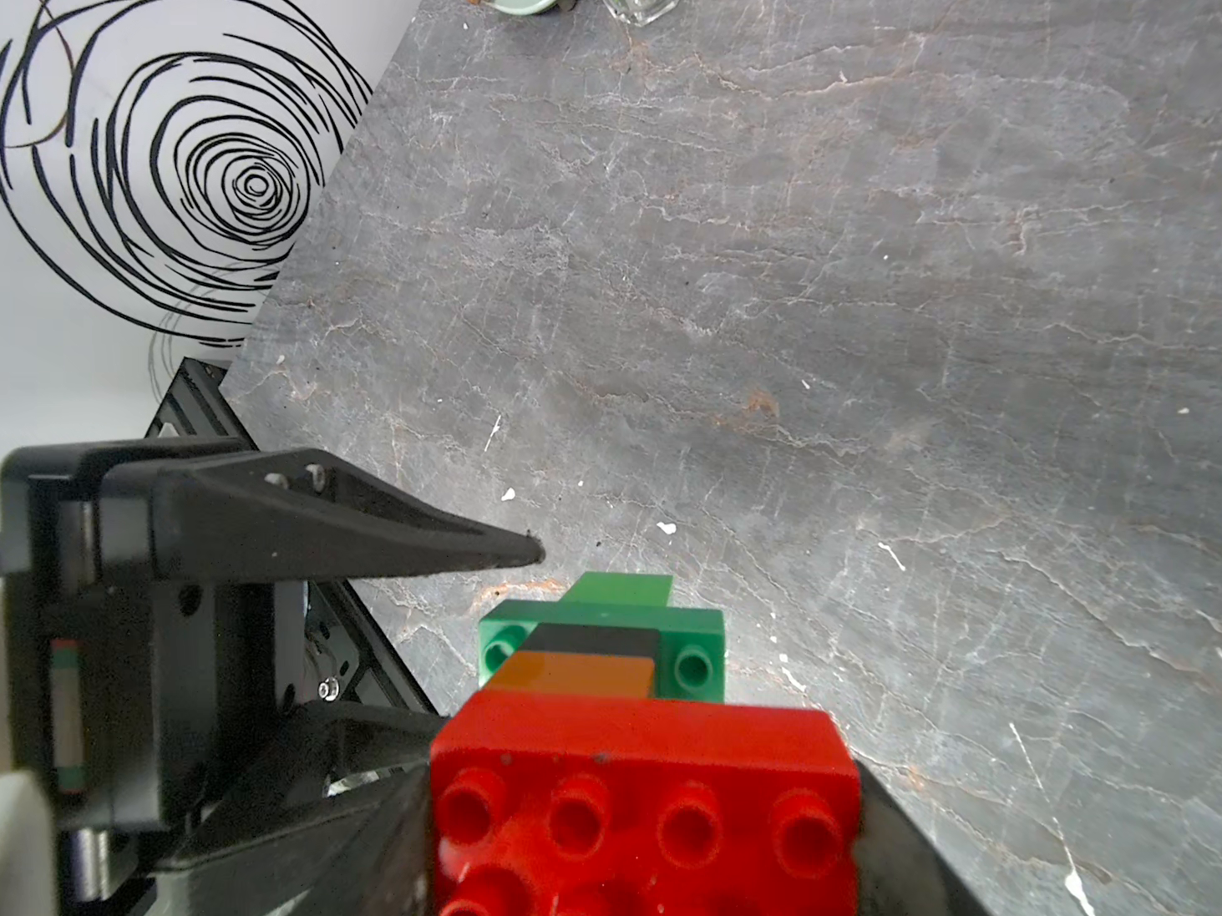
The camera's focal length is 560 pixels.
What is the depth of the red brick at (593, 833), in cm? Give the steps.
Real span ≈ 5.1 cm
Edge pixels: (437, 827), (849, 844)
Apparent span = √((849 - 437)² + (844 - 827)²) = 412 px
Distance from the camera = focal length · real span / apparent span = 560 · 5.1 / 412 = 6.9 cm
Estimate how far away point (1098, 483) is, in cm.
23.6
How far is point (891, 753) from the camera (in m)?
0.254
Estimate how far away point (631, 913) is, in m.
0.072
